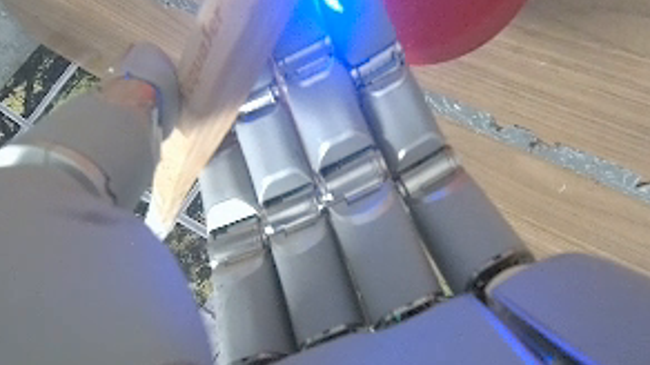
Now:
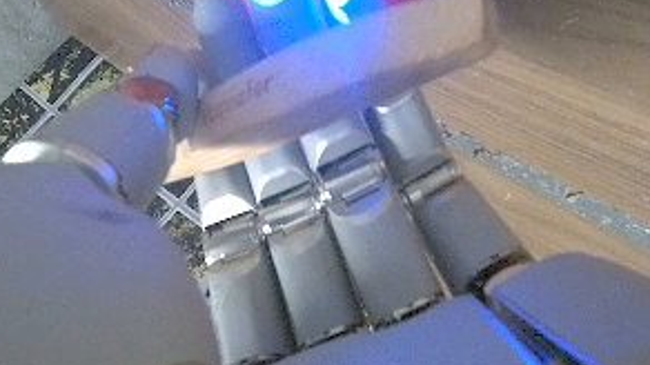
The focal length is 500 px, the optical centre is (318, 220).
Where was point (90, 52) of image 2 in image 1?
[63, 60]
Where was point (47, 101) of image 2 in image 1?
[21, 116]
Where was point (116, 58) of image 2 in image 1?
[93, 64]
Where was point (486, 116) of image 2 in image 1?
[548, 108]
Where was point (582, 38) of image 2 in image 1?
out of view
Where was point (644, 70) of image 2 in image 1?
out of view
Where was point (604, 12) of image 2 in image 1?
out of view
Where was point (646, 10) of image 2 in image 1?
out of view
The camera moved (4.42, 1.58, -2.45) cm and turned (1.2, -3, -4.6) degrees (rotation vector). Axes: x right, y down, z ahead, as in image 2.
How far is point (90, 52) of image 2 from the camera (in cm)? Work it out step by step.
Same point in image 1: (63, 60)
Lens distortion: small, but non-square pixels can throw off triangulation
Estimated depth ≈ 93.5 cm
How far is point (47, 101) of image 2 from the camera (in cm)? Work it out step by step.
Same point in image 1: (21, 116)
Lens distortion: small, but non-square pixels can throw off triangulation
Estimated depth ≈ 91.1 cm
